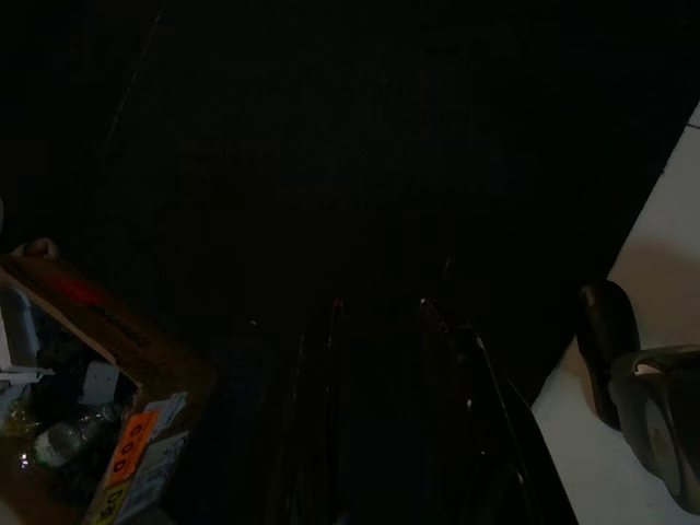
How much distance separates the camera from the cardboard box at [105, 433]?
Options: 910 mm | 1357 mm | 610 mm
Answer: 610 mm
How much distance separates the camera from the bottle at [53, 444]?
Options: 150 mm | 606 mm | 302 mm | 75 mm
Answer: 606 mm
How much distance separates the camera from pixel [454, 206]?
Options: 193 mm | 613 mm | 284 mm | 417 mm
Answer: 613 mm
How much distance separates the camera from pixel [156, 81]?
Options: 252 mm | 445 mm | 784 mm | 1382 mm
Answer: 784 mm
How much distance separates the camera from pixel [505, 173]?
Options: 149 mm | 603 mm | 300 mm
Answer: 603 mm
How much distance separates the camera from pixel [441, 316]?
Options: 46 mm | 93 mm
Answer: 93 mm
